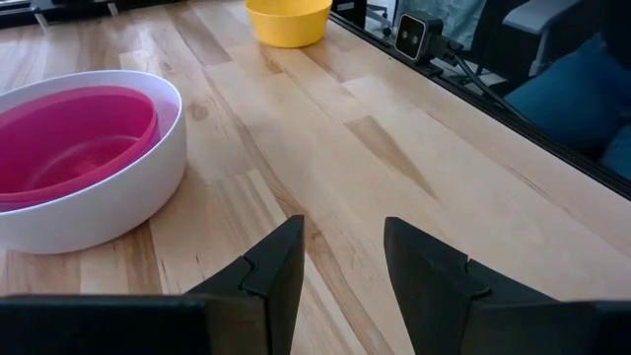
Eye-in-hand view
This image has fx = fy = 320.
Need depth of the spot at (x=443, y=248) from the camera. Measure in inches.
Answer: The depth is 3.2 in.
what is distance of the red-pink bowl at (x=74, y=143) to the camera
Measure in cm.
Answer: It's about 26.5 cm away.
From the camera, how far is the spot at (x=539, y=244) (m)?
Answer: It's about 0.215 m away.
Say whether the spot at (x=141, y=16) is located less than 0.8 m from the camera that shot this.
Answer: Yes
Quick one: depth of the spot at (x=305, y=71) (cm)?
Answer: Looks like 39.4 cm.
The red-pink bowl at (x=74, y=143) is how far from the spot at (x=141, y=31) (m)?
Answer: Somewhere around 0.312 m.
